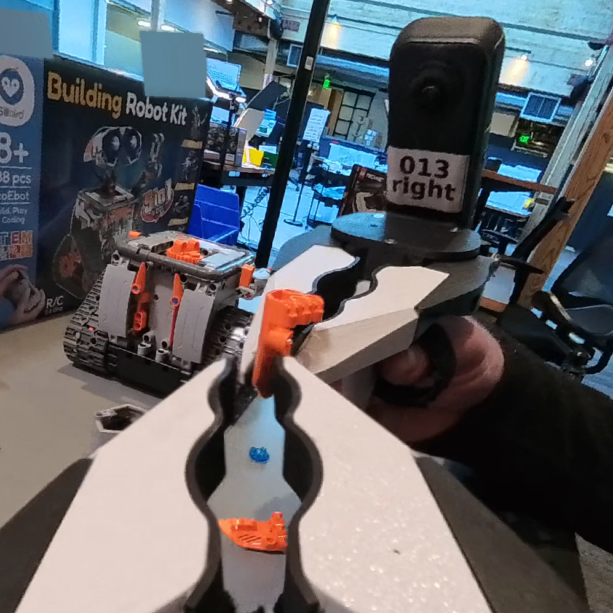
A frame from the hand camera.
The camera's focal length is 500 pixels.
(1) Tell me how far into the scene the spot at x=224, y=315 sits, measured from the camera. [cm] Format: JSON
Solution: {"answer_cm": 40.5}
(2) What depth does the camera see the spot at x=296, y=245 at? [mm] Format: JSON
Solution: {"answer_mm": 246}
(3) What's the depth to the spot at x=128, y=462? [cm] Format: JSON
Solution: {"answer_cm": 8.6}
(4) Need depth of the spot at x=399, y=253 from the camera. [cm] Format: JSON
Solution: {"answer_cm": 24.1}
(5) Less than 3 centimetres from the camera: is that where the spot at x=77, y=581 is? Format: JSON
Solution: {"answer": false}
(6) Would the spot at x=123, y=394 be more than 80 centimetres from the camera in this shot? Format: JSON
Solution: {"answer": false}
